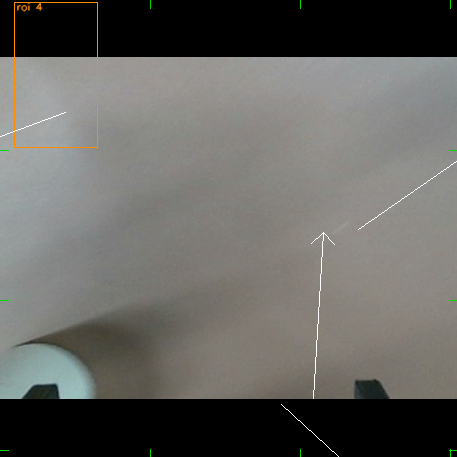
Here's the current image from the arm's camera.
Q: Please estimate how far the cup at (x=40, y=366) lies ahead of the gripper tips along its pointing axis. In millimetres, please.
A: I'd say 169 millimeters.
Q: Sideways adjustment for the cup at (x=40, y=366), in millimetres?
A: Just about 126 millimeters left.
